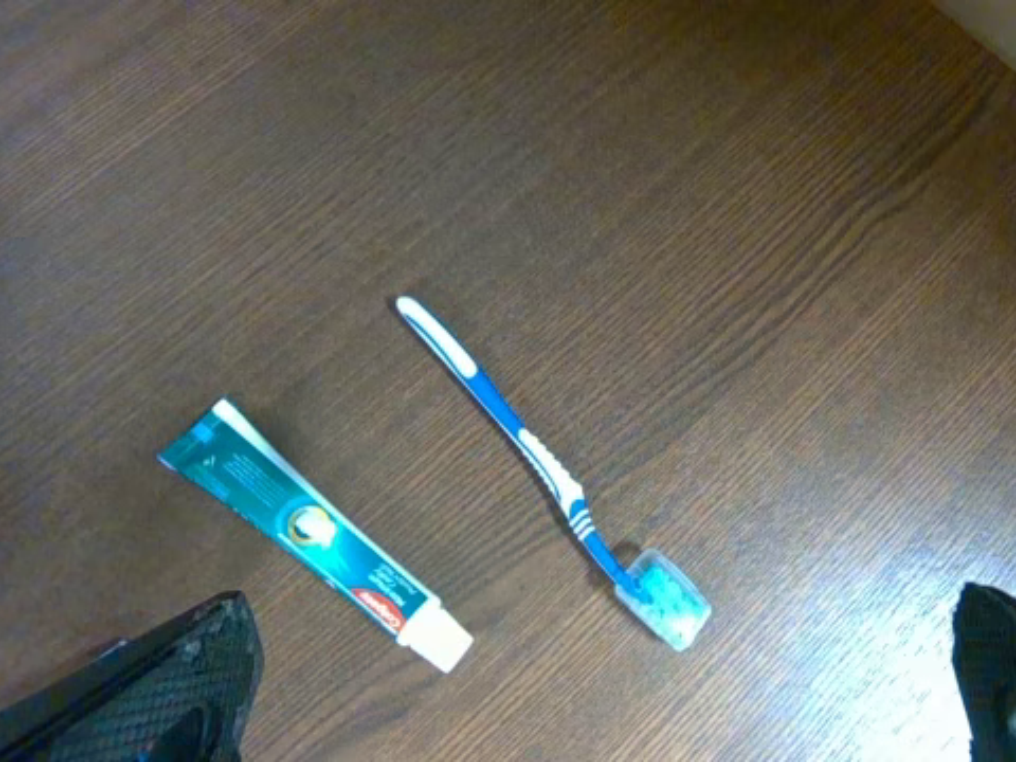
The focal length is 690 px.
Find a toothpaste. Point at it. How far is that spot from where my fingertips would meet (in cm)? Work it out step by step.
Where the fingertips would meet: pixel (585, 630), depth ≈ 9.5 cm
Toothpaste: pixel (223, 456), depth ≈ 27.8 cm
Forward = object depth − fingertip depth = 27.8 − 9.5 = 18.3 cm
Right of the fingertips ≈ -14.8 cm
Down from the fingertips ≈ -0.3 cm
Distance = √(forward² + right² + down²) = √(18.3² + (-14.8)² + (-0.3)²) = 23.5 cm
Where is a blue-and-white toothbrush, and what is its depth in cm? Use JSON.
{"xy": [657, 591], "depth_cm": 27.3}
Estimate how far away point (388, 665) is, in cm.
27.2
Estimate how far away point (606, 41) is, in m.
0.35
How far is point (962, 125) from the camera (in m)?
0.35
